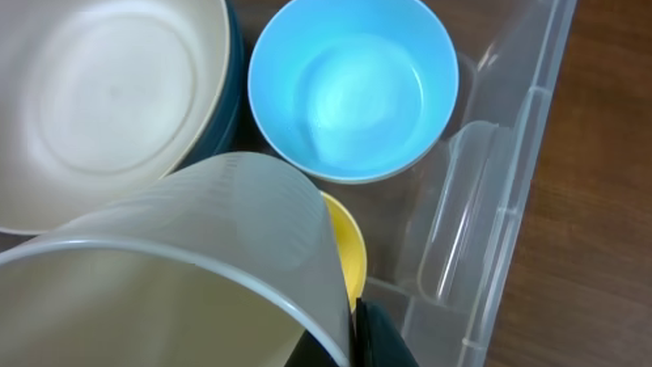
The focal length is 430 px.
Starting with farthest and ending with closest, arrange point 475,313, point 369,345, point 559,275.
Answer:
point 559,275 > point 475,313 > point 369,345

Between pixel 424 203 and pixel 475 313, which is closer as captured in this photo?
pixel 475 313

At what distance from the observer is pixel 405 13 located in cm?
25.0

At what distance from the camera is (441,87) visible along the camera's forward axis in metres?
0.248

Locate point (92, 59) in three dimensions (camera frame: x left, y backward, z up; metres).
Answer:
(0.163, -0.306, 0.087)

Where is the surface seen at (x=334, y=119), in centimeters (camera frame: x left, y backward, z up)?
(-0.6, -28.3, 4.3)

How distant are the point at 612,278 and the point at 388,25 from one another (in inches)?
8.76

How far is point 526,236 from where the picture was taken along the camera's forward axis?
0.280m

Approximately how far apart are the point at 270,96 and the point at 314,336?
0.208 meters

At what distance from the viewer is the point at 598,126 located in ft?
0.927

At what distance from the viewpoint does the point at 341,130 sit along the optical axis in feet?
0.923

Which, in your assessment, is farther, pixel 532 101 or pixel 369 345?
pixel 532 101

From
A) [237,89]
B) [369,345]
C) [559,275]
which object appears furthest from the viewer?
[559,275]

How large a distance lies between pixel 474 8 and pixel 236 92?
191 millimetres

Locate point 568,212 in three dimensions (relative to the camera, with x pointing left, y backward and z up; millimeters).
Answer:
(-166, -278, -20)

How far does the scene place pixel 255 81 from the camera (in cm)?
24.8

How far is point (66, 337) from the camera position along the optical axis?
11.1 centimetres

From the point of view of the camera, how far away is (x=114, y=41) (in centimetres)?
30.5

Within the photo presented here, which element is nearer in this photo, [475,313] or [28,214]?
[475,313]

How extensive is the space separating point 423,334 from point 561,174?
0.144 m

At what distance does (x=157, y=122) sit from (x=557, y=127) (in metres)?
0.275

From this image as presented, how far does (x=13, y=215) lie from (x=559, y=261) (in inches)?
13.20

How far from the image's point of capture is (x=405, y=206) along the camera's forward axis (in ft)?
0.963
